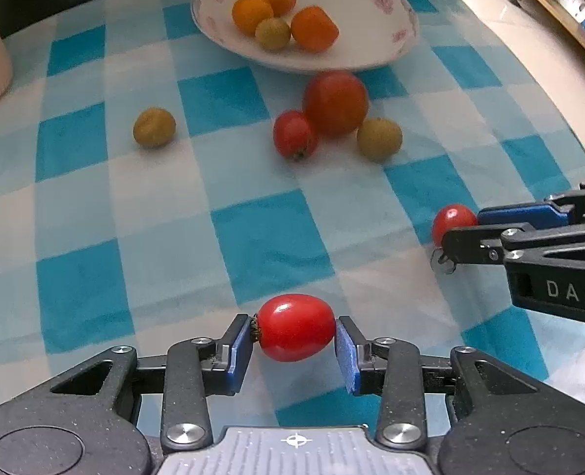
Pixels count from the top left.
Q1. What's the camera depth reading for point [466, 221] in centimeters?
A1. 18.0 cm

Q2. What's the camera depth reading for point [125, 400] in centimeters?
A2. 7.8 cm

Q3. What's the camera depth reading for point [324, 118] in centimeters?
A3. 21.7 cm

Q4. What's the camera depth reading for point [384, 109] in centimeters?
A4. 25.3 cm

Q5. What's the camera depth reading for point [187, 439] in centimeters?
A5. 6.0 cm

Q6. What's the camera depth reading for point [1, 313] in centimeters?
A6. 16.3 cm

